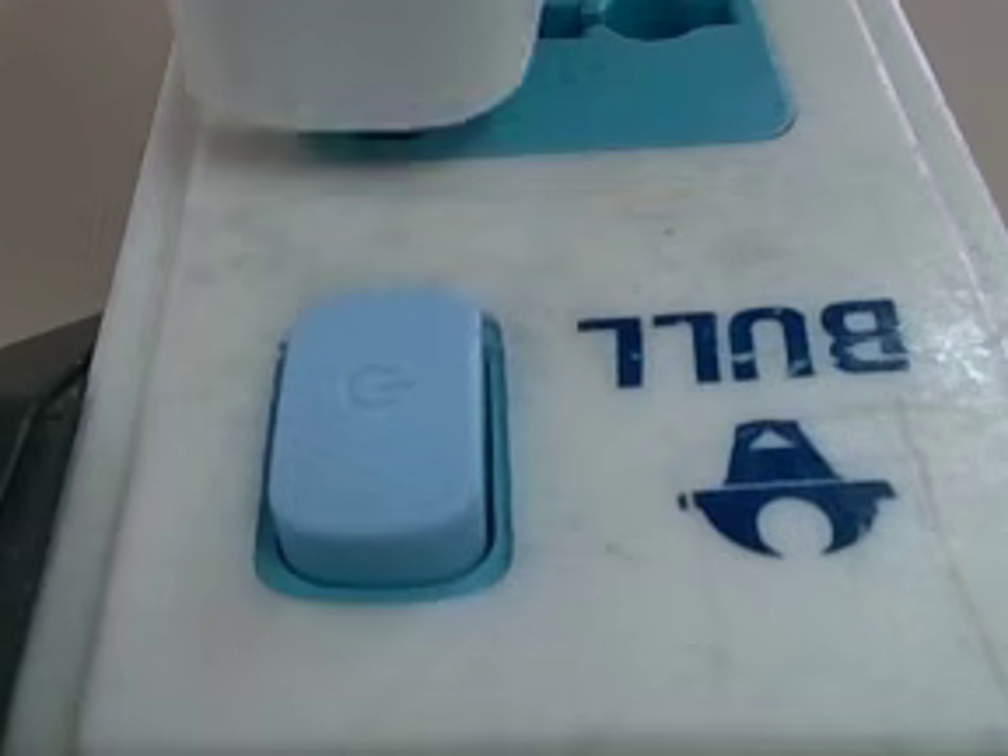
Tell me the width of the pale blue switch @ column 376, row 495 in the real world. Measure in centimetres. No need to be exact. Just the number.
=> 1
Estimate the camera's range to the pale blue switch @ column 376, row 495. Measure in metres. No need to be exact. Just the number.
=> 0.07
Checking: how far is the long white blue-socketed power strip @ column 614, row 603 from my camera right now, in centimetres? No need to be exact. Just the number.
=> 6
